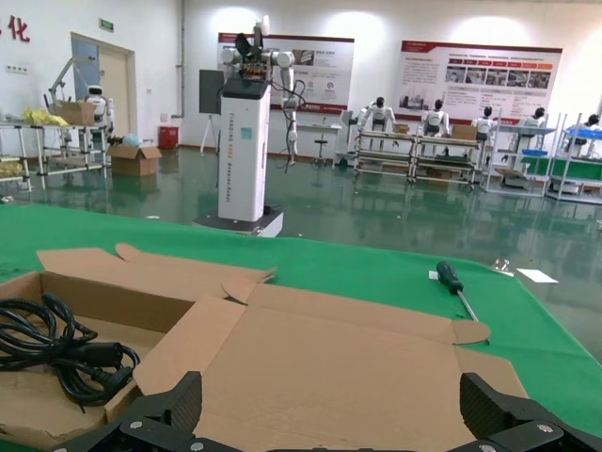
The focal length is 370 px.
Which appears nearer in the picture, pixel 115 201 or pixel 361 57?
pixel 115 201

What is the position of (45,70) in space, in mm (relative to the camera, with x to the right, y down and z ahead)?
(-3378, -2073, 4780)

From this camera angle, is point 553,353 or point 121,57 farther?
point 121,57

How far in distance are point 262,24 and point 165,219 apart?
192.5 centimetres

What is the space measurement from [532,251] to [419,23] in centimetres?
457.9

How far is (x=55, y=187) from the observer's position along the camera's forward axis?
4191 mm

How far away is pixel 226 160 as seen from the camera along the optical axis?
2518 millimetres

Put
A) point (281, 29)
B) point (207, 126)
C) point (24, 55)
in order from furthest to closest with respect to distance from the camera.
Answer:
point (207, 126) > point (281, 29) > point (24, 55)

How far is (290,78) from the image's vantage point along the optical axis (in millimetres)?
2676

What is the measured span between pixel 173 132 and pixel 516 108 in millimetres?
6104

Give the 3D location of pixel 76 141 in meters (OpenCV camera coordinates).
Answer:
(-3.128, -1.194, 5.045)

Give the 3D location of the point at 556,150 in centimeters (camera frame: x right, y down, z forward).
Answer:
(388.2, -119.4, 558.6)

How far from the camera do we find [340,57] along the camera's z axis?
21.176 feet

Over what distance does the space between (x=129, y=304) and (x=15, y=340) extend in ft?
0.384

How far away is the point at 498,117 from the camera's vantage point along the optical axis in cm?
630.9

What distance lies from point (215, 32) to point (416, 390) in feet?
24.812

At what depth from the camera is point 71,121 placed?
458.9 centimetres

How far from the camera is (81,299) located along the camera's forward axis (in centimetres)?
46.8

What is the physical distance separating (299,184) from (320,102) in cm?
216.4

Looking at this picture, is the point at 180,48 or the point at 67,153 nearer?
the point at 67,153

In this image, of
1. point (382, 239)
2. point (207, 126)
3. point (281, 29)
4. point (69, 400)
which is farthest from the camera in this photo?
point (207, 126)

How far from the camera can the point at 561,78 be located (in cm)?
600.0

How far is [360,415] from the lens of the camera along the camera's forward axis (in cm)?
29.2
